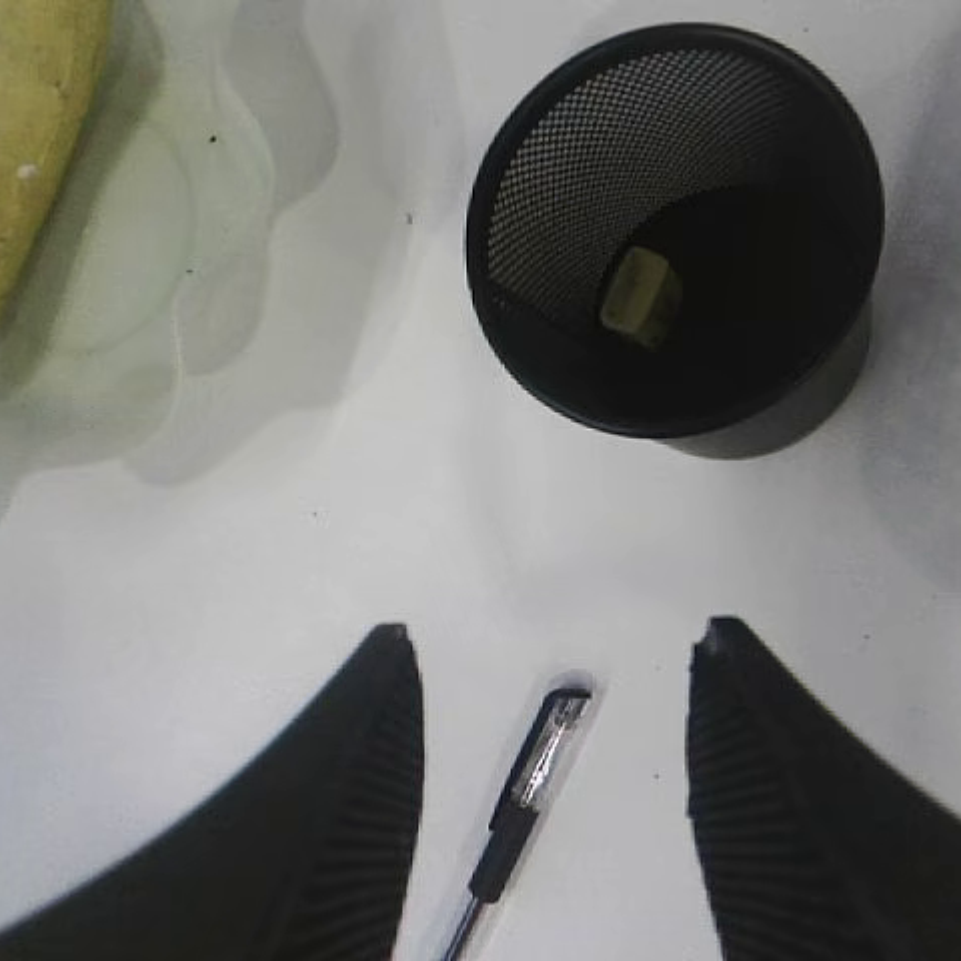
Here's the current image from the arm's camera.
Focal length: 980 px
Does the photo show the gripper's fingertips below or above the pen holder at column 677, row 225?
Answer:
Below.
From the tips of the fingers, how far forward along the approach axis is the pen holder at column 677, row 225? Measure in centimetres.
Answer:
18.7 centimetres.
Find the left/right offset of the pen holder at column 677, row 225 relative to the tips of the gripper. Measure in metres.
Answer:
0.041 metres to the right.
